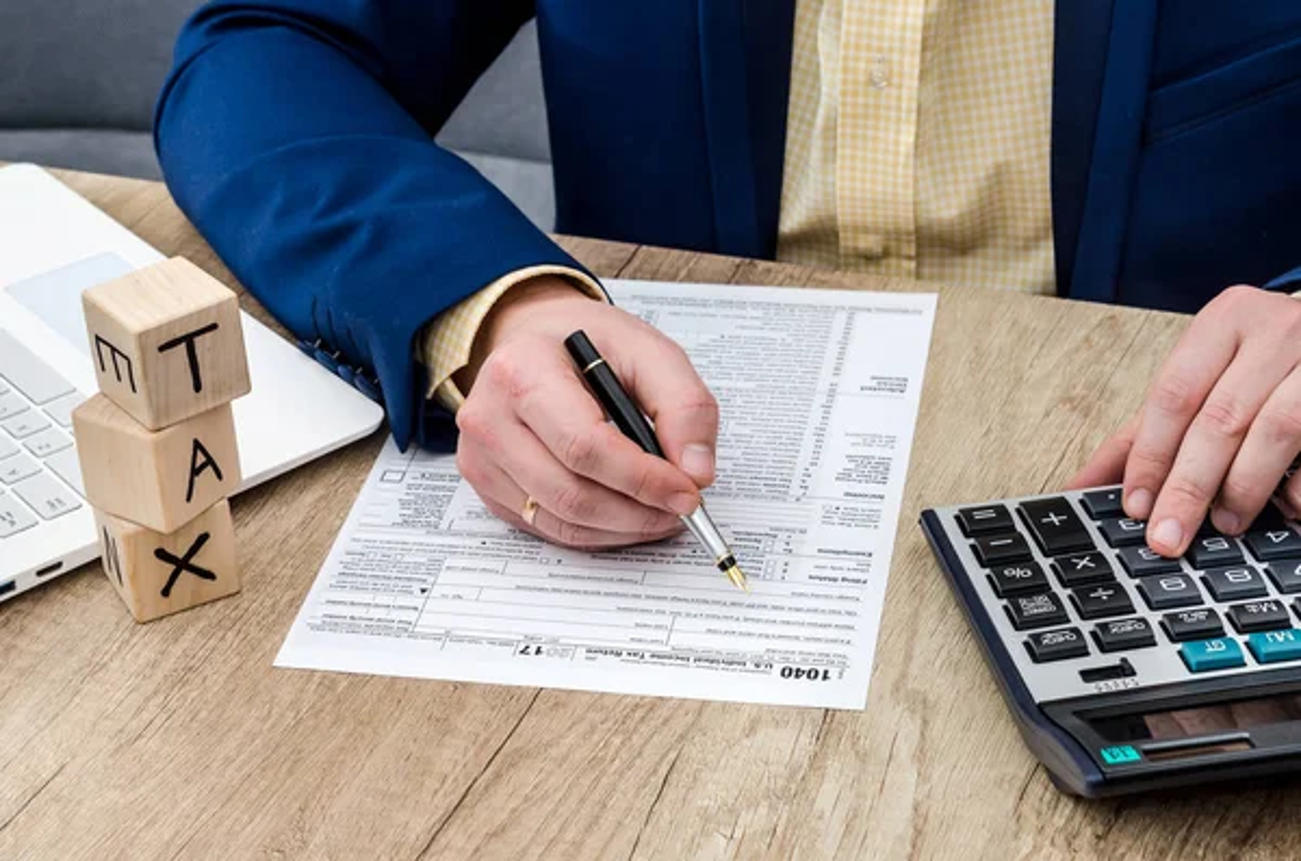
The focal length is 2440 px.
**Question:** the camera and the wooden block at column 168, row 343 less than 2000 millimeters apart?
**Answer:** yes

**Question:** Please report the distance between the lens and the tax form at column 666, row 595. Use millimeters.
**Answer:** 930 millimeters

**Question:** Can you tell how far the black fountain pen is from the camera in millimeters?
**Answer:** 948 millimeters

**Question:** Find out if point column 1269, row 640 is farther than 400 millimeters from the camera
**Answer:** yes

**Question:** How far from the black fountain pen at column 647, row 443 is the tax form at column 666, row 595 in millimeters?
**Answer:** 61 millimeters

